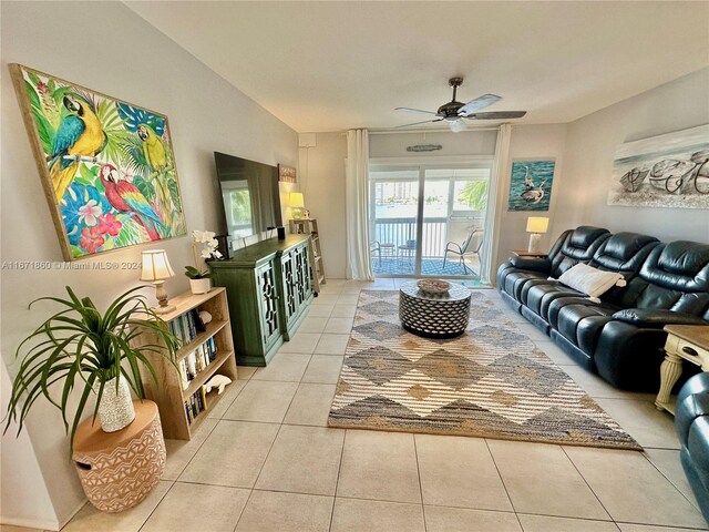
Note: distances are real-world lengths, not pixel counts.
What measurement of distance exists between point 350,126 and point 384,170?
0.91 m

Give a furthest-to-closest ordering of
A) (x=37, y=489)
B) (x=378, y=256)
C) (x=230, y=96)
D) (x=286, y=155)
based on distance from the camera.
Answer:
(x=378, y=256)
(x=286, y=155)
(x=230, y=96)
(x=37, y=489)

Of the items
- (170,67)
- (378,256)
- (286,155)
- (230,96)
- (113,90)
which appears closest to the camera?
(113,90)

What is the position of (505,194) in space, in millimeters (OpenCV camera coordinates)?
(2429, -1148, 4445)

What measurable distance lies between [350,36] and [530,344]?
3.07 meters

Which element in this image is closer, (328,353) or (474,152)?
(328,353)

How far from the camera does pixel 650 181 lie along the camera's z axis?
2.87 meters

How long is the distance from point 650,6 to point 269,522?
3.42 meters

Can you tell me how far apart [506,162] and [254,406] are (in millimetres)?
4670

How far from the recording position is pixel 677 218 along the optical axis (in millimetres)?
2641

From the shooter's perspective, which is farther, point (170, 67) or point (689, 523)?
point (170, 67)

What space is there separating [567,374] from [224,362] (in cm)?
285

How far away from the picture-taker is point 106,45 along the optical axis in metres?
1.49

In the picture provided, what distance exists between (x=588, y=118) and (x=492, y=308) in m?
2.90

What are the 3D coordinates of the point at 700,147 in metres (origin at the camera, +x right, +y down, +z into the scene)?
(3.01, -1.03, 2.41)

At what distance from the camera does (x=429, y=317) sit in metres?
2.82

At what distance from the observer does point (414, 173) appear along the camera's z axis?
15.4 feet

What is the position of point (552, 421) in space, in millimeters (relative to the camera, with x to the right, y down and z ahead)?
(1299, 1023, 1818)

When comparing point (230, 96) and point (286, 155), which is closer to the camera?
point (230, 96)

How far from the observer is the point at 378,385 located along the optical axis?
2.21 m

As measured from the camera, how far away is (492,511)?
131 centimetres

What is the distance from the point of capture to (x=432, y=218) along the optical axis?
16.2 feet

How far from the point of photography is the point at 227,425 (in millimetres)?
1841
